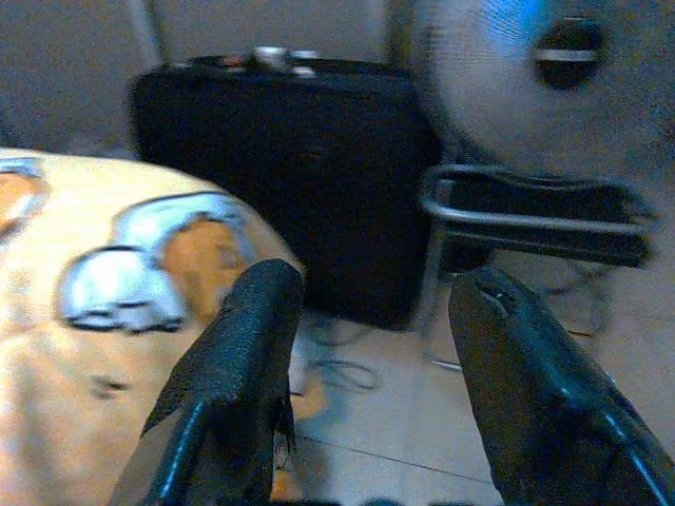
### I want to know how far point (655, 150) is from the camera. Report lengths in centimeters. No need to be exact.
Maybe 75 cm.

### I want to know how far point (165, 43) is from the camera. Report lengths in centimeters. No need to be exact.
Maybe 107 cm.

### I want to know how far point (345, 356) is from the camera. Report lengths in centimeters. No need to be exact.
Maybe 105 cm.

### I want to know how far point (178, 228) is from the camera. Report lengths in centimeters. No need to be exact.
Maybe 45 cm.

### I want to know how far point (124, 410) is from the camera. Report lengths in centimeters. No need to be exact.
Maybe 34 cm.

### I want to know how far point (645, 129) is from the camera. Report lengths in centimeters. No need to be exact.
Maybe 69 cm.

